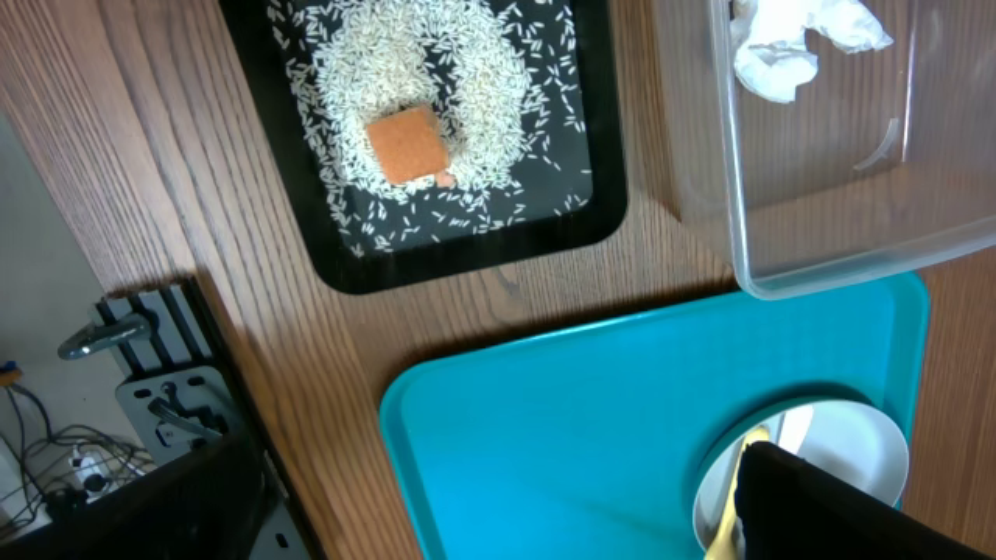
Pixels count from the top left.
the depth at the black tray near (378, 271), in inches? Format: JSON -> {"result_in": 12.8}
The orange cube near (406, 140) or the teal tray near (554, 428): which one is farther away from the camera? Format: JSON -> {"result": "teal tray"}
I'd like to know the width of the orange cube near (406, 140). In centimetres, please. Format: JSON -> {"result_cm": 3.7}
